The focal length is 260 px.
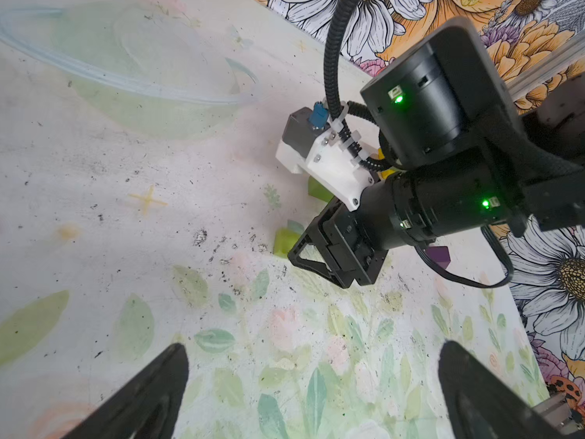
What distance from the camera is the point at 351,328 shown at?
33.9cm

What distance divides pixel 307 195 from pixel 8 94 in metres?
0.308

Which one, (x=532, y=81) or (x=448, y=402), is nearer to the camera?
(x=448, y=402)

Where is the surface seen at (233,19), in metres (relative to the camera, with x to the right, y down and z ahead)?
(-0.097, -0.315, 0.443)

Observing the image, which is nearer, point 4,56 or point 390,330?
point 4,56

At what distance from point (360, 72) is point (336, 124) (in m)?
0.494

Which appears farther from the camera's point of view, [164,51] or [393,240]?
[164,51]

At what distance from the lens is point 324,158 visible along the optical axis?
8.89 inches

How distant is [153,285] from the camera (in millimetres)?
250

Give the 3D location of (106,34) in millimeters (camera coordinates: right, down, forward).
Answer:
(-212, -199, 316)

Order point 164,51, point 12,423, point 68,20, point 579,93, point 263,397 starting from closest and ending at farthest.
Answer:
point 579,93, point 12,423, point 263,397, point 68,20, point 164,51

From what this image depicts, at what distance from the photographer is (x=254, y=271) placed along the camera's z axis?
0.301 meters

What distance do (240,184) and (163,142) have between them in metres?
0.093

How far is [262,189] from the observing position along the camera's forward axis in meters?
0.346

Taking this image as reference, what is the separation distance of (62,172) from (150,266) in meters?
0.106

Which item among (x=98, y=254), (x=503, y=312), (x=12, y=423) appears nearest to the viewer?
(x=12, y=423)

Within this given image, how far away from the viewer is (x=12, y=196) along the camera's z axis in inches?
8.87

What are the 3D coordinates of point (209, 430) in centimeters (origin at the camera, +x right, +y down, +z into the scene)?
(-6.7, 16.3, 23.2)

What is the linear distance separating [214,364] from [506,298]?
67.1 centimetres

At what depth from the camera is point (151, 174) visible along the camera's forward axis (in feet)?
0.930

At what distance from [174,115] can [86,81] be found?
82 millimetres

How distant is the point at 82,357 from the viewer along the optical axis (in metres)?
0.212

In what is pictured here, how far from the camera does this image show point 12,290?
0.207m
